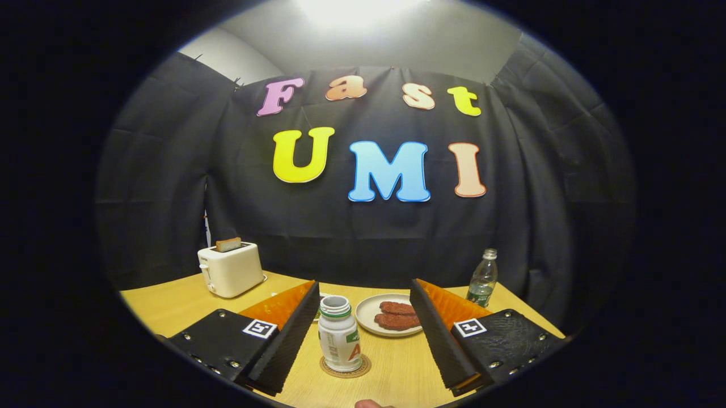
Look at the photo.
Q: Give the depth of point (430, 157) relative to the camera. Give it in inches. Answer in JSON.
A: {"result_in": 28.6}
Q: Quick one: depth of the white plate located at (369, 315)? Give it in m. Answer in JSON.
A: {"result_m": 0.369}
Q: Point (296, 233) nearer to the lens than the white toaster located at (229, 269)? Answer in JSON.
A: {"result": false}
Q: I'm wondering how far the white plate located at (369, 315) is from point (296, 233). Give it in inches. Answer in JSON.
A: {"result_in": 19.9}
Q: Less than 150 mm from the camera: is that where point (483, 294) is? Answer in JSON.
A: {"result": false}
